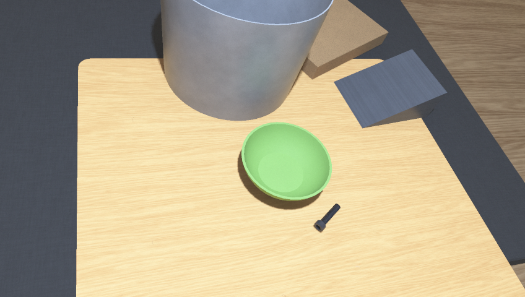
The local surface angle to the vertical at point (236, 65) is 3 degrees.
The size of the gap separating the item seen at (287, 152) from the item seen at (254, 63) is 1.2 in.
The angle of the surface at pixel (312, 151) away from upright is 34 degrees.
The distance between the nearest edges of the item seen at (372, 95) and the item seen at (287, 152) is 4.3 in.
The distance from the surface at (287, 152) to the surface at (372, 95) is 7.1 in.
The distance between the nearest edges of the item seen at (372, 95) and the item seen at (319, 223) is 5.8 in.
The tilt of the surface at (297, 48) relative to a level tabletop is 87 degrees.
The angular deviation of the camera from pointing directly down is 39 degrees.
